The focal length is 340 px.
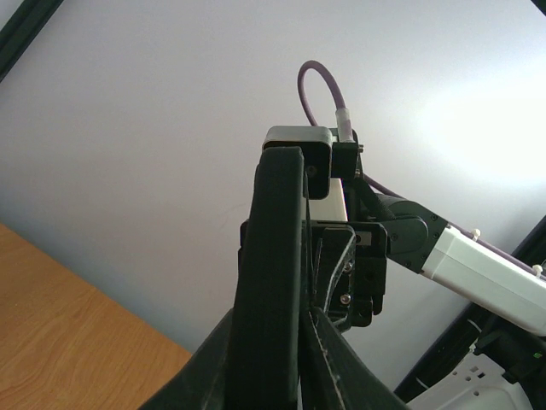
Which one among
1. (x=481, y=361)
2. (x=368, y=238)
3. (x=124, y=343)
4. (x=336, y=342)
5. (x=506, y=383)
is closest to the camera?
(x=336, y=342)

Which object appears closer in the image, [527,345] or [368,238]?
[368,238]

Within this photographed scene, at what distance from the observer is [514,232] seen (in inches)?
26.00

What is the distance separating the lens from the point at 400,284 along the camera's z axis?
67.2 centimetres

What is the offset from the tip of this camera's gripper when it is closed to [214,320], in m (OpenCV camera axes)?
(-0.113, 0.194, 0.571)

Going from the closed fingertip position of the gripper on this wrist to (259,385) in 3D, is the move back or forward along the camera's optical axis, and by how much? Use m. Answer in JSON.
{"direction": "back", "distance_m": 0.039}

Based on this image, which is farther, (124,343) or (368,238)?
(124,343)

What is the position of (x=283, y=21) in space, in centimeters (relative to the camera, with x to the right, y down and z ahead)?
(2.3, -32.0, 57.8)

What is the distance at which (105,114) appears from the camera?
0.60m

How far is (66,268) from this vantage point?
0.58 metres

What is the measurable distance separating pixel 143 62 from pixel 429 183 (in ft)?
1.88

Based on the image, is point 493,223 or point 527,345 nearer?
point 527,345

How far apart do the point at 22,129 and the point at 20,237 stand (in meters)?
0.20

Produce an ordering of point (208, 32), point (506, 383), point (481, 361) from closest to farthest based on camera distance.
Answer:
1. point (506, 383)
2. point (481, 361)
3. point (208, 32)

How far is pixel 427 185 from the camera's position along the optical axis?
2.067ft

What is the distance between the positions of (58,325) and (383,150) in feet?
1.93

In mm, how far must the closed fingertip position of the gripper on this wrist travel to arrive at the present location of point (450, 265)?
275

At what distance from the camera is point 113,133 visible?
60.7 cm

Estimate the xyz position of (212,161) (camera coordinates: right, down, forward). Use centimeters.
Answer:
(-10.8, -8.5, 62.9)

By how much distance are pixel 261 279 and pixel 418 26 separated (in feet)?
2.19

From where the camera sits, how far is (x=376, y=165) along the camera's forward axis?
0.62 m

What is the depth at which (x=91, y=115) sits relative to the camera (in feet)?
1.97

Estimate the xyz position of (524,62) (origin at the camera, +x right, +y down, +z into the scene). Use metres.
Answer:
(0.466, -0.263, 0.607)

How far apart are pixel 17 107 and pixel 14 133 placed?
0.05 m

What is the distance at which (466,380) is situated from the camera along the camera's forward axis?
0.38 m

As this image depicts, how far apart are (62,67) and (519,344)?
31.06 inches

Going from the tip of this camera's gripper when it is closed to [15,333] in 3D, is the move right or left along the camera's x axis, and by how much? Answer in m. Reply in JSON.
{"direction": "left", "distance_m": 0.310}
